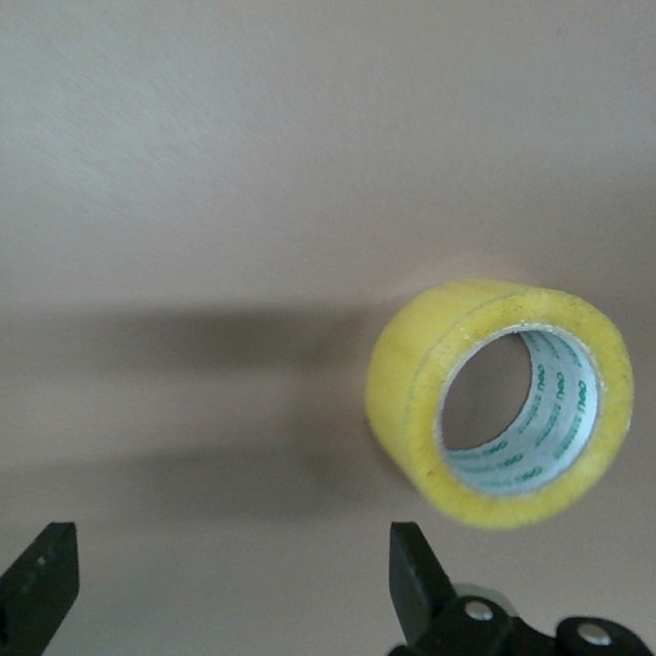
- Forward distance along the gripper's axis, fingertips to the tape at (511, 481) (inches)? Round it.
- 3 in
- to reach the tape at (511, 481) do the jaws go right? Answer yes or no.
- Yes
